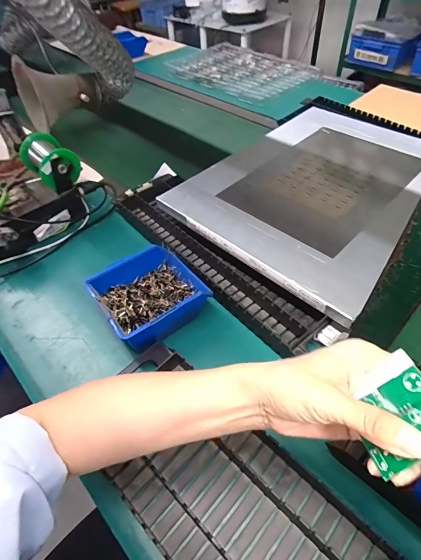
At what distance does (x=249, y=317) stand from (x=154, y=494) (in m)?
0.225

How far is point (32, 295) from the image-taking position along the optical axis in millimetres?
519

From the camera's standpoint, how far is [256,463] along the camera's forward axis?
13.62 inches

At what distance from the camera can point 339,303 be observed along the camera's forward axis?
0.415 meters

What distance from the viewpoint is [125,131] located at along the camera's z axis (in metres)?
0.902

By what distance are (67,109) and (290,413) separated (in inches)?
35.59

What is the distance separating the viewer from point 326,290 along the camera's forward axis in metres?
0.426

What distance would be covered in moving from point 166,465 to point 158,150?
0.761m

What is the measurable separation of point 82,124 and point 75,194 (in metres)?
0.372

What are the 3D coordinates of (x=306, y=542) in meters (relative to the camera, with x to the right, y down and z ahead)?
(0.087, 0.239, 0.306)

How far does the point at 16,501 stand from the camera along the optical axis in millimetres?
217

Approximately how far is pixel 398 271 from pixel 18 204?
56.2cm

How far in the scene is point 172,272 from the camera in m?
0.496

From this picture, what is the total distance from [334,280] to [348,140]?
1.268 ft

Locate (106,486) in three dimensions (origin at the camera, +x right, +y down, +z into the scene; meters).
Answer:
(-0.095, 0.189, 0.308)

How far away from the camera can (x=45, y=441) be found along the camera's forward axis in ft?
0.843

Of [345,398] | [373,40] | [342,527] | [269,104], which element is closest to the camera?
[345,398]

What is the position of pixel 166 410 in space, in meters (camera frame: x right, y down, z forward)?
(-0.033, 0.099, 0.255)

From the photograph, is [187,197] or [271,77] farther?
[271,77]

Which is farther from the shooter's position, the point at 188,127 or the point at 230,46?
the point at 230,46

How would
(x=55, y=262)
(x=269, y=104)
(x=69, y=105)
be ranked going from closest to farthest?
(x=55, y=262) → (x=69, y=105) → (x=269, y=104)

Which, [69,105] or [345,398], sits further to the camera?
[69,105]

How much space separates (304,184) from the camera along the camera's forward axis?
0.585m
